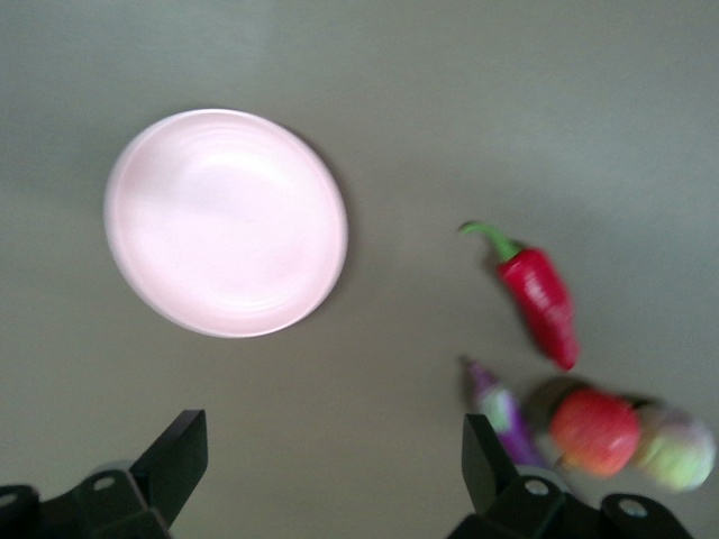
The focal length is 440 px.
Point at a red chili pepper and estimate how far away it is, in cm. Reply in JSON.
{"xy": [528, 272], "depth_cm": 37.3}
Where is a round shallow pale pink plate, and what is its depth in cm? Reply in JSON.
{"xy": [226, 218], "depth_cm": 38.2}
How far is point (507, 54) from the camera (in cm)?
34.1
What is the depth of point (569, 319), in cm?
39.3
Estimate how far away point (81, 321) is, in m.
0.425
